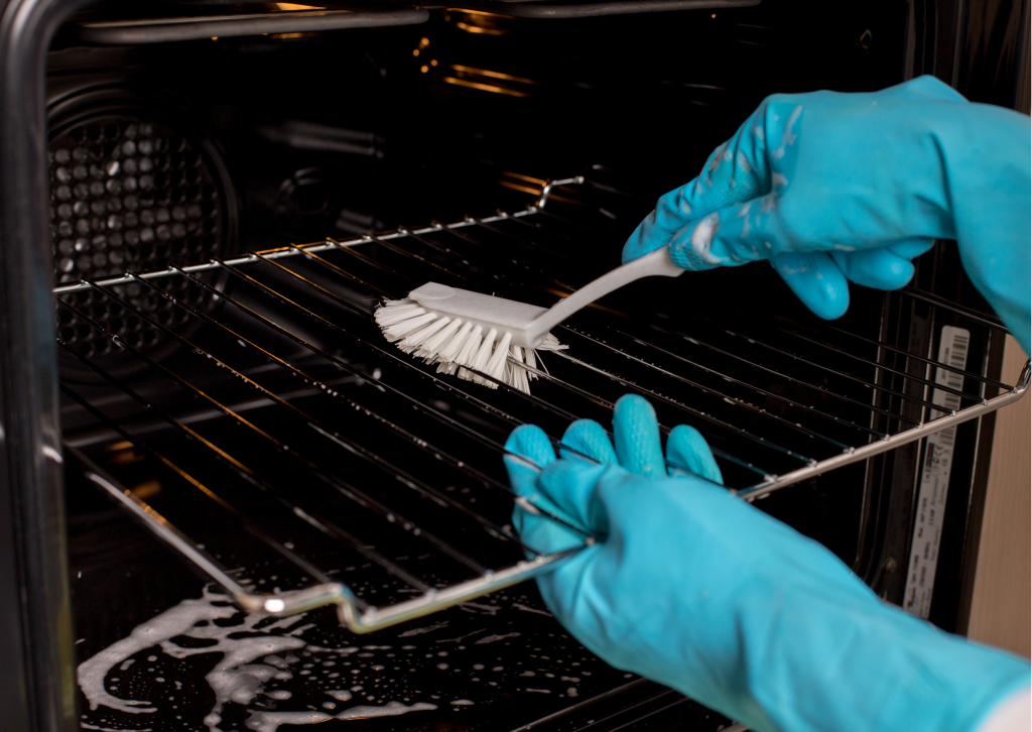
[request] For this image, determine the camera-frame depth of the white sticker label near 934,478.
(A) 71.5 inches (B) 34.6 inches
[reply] B
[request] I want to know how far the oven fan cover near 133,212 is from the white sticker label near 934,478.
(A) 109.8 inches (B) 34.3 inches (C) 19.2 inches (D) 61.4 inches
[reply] C
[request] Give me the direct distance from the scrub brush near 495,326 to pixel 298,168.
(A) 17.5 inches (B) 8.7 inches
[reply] B
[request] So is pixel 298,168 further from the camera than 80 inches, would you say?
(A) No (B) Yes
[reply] A
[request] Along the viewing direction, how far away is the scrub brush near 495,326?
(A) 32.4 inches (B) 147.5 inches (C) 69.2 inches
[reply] A
